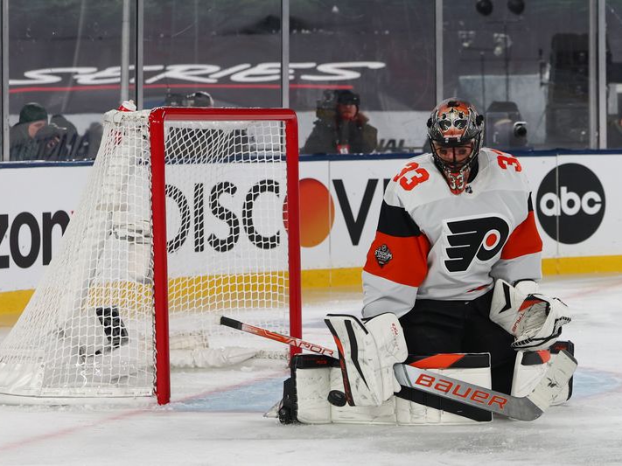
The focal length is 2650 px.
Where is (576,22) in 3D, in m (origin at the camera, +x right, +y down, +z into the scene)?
(1.80, -1.43, 17.90)

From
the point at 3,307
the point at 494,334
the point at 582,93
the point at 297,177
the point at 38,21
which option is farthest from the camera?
the point at 582,93

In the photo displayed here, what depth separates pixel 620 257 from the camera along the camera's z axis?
53.8 feet

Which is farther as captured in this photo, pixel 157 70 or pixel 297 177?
pixel 157 70

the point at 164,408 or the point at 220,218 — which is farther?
the point at 220,218

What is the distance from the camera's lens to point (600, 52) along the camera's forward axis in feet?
58.0

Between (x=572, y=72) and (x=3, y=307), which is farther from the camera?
(x=572, y=72)

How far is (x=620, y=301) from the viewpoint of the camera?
1350 cm

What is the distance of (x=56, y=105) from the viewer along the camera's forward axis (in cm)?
1546

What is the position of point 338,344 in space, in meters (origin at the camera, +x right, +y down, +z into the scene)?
(0.08, 0.31, 7.23)

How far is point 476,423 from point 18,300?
5896mm

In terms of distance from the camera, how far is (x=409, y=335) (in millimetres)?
7697

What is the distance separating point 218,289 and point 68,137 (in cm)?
514

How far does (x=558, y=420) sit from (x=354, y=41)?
10113 mm

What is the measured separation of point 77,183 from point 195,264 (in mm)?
3407

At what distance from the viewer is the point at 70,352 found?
27.8 ft

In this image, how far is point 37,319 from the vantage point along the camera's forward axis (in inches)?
339

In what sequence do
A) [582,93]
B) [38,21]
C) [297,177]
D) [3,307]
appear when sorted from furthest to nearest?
[582,93] > [38,21] > [3,307] > [297,177]

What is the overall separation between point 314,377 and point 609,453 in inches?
40.2

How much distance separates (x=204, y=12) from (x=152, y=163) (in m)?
8.60

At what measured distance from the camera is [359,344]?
7.14 metres

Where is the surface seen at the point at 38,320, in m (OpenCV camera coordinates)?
(-0.89, 0.28, 8.60)

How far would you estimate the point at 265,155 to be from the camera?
10.5 meters
